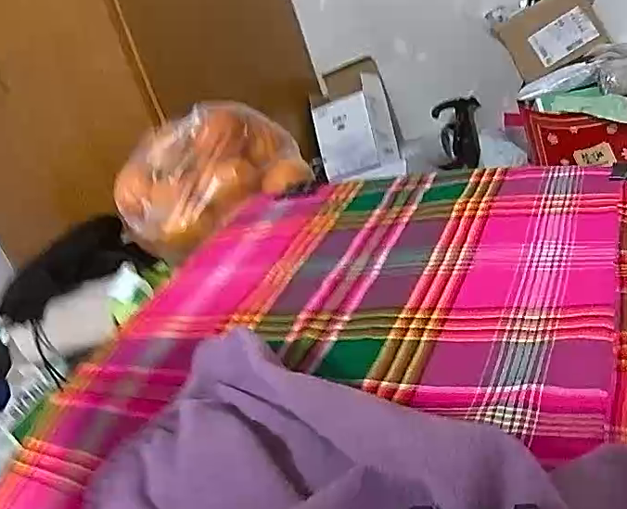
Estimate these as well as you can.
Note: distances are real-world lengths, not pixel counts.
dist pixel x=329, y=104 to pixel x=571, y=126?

The distance is about 23.6 in.

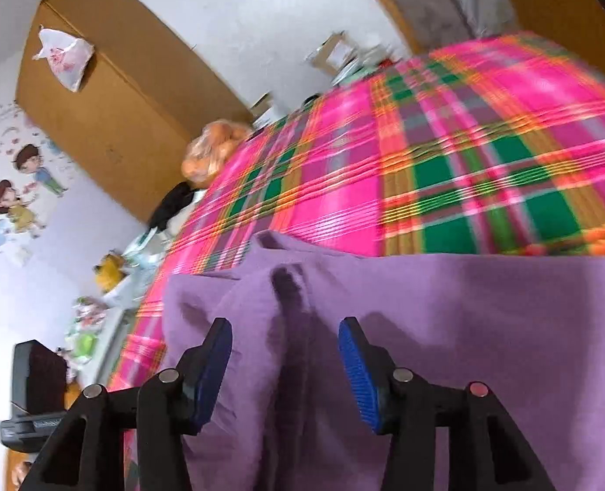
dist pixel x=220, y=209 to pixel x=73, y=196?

The distance is about 57.3 in.

